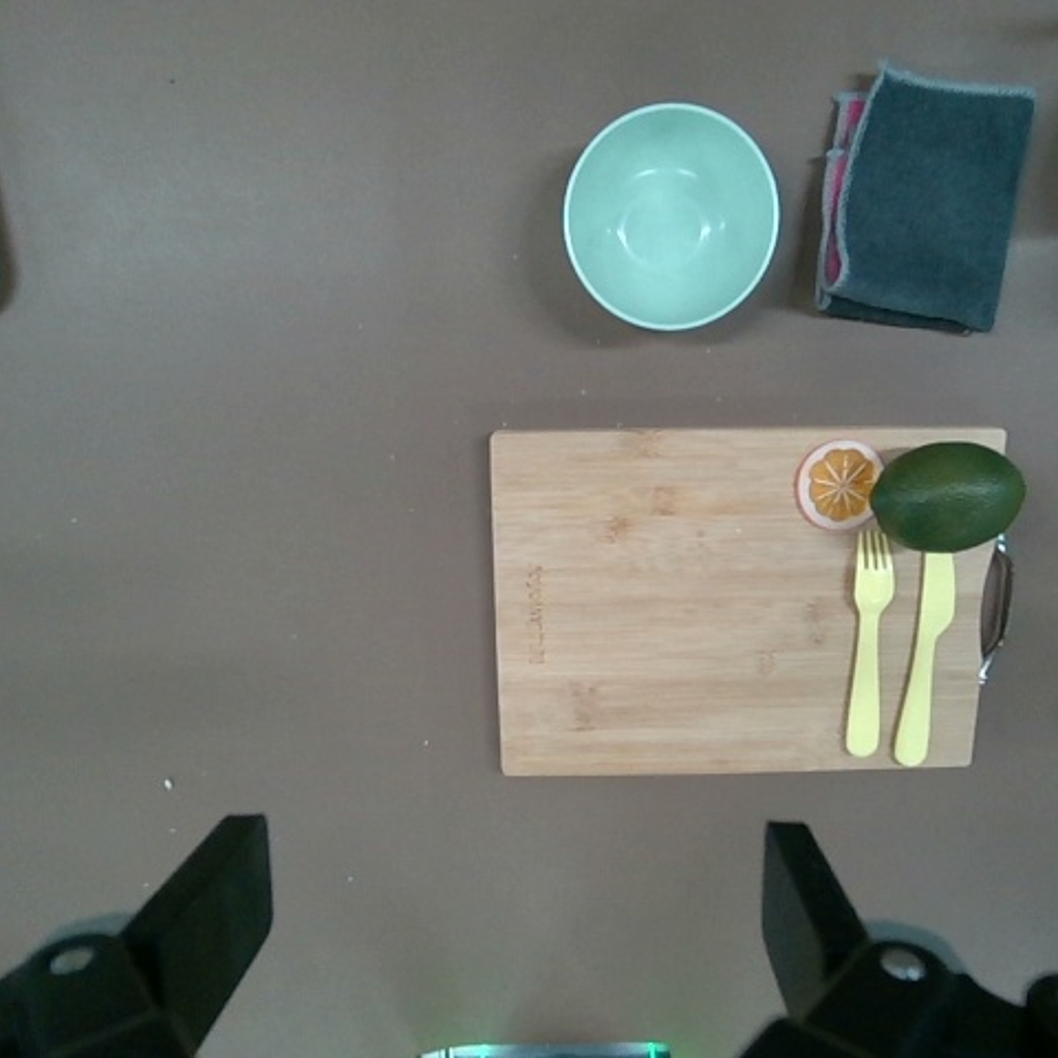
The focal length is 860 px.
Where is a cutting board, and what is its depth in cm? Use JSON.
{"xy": [752, 598], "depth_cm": 56.2}
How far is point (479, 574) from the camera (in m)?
0.57
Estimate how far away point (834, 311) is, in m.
0.53
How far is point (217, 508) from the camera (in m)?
0.56
